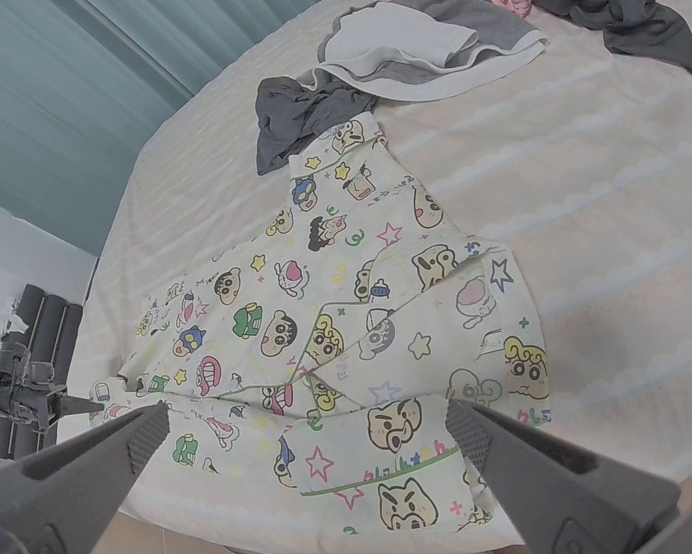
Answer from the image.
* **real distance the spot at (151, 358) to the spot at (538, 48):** 0.742 meters.
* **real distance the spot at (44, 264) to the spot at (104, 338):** 1.868 meters.
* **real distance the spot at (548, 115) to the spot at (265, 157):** 0.416 meters.
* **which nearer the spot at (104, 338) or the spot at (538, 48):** The spot at (538, 48).
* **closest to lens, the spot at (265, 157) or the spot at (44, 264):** The spot at (265, 157).
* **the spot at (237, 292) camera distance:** 0.388 meters.
